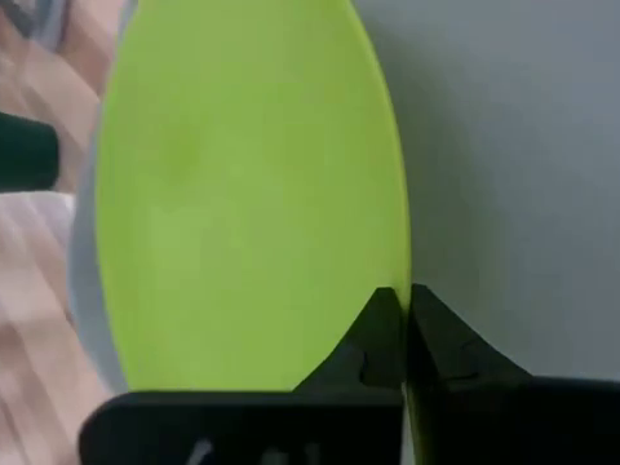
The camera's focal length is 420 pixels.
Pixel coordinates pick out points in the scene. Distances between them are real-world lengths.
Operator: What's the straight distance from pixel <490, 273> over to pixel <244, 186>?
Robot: About 0.110 m.
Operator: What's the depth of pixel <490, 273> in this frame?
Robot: It's about 0.139 m away.
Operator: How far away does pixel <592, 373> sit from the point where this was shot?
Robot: Its depth is about 0.120 m.
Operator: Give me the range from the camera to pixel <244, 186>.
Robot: Somewhere near 0.191 m.
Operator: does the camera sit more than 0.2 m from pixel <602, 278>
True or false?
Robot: False
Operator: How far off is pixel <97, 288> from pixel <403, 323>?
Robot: approx 0.265 m
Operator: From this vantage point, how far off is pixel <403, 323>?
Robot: The depth is 0.086 m.
